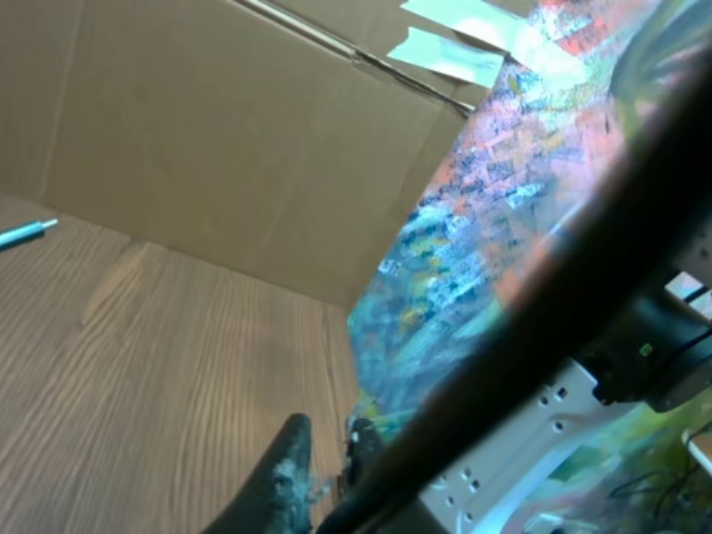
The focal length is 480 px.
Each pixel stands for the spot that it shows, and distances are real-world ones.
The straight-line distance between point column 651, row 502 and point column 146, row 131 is 68.2 in.
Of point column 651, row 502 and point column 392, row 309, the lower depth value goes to point column 392, row 309.
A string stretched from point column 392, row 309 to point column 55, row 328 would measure 24.2 in.
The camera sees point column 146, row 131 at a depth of 29.5 in.
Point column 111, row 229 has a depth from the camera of 32.5 in.
